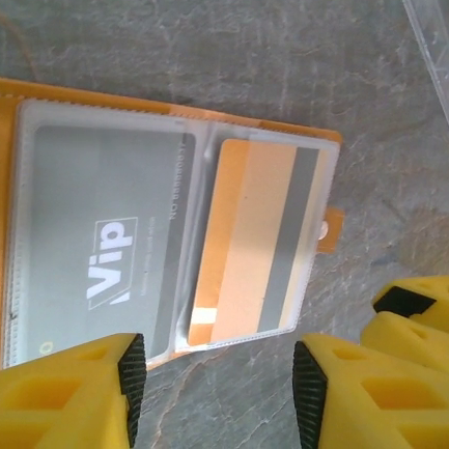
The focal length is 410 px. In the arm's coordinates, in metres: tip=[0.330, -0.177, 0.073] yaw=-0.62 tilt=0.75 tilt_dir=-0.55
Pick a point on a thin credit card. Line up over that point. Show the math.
Thin credit card: at (97, 246)
Where the gripper would land: (108, 265)
Error right in the image ≈ -0.002 m
Error up in the image ≈ 0.008 m
Image right, in the arm's axes = (cos(yaw), sin(yaw)) = (cos(-0.62), sin(-0.62)) = (0.814, -0.581)
Image up, in the arm's axes = (-sin(yaw), cos(yaw)) = (0.581, 0.814)
Move = error right × image right + error up × image up = -0.002 × (0.814, -0.581) + 0.008 × (0.581, 0.814) = (0.003, 0.008) m
Goal = tip + move = (0.330, -0.177) + (0.003, 0.008) = (0.333, -0.169) m
Length of the move = √(0.003² + 0.008²) = 0.009 m
Lined up before the move (within 0.02 m)? 0.009 < 0.02, so yes
